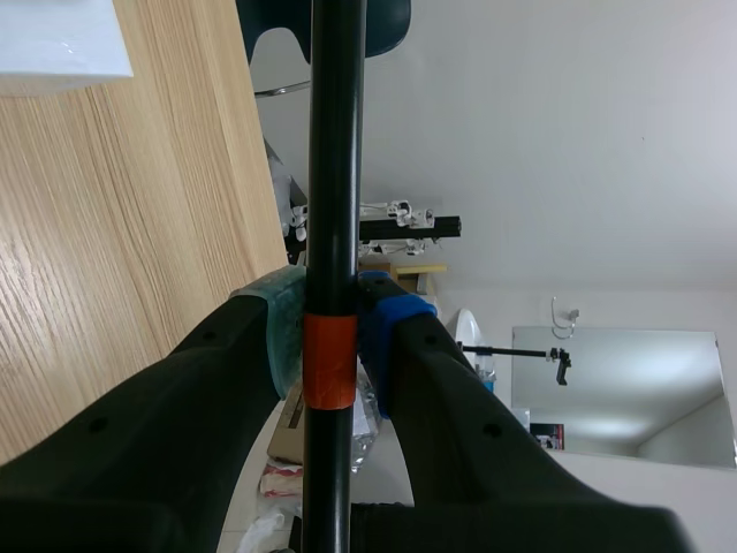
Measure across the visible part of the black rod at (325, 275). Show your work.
Actual size ≈ 1.2 cm
Opposite edges: (307, 275), (356, 277)
Apparent size = √((356 - 307)² + (277 - 275)²) = 49 px
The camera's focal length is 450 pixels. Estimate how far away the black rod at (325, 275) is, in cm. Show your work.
Distance = focal length × actual size / apparent size = 450 × 1.2 / 49 = 11.0 cm
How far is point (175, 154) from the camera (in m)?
0.406
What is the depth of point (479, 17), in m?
1.093
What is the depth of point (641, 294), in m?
2.139
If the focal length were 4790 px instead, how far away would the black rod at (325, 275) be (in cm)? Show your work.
Distance = focal length × actual size / apparent size = 4790 × 1.2 / 49 = 117.3 cm
